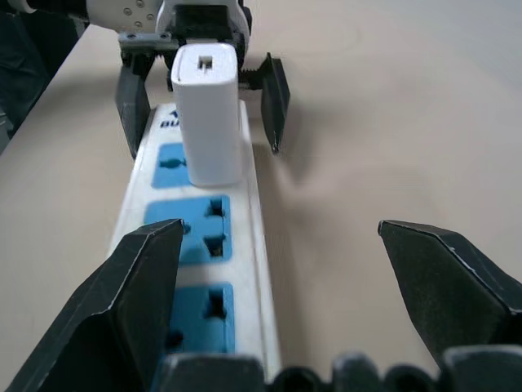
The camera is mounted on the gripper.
**How far should the jaws open to grab the white charger? Give it in centimeters. Use a full sentence.**
To grasp the white charger, the gripper must open about 2.1 cm.

**Need the white charger's length. Give it in centimeters. Use a full sentence.**
In the real world, the longest dimension of the white charger is about 5.5 cm.

**What's the camera's distance to the white charger? Give it in centimeters. Use a full sentence.**
From where the picture was taken, the white charger is about 10.7 cm away.

